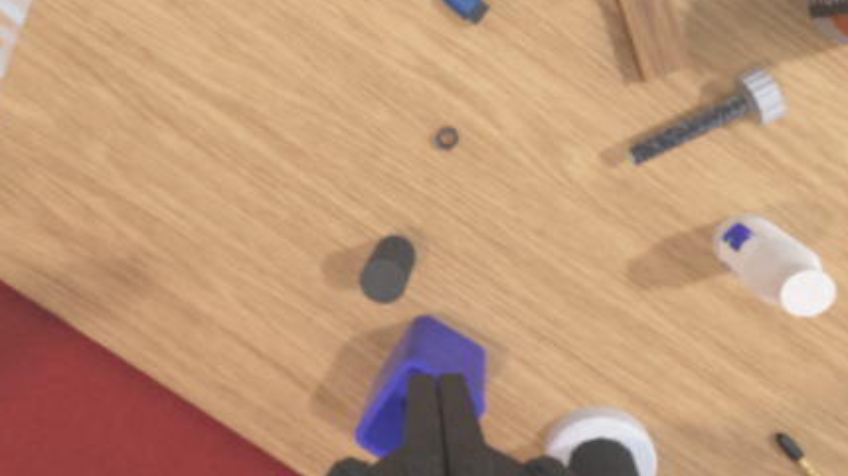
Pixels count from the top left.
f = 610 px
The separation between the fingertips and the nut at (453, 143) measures 32.5 cm.
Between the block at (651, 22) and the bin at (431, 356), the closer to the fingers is the bin.
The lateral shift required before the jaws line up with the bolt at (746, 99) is 22.8 cm right.
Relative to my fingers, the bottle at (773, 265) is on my right.
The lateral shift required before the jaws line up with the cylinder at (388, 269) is 1.7 cm left.
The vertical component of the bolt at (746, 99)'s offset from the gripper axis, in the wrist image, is 5.4 cm up.
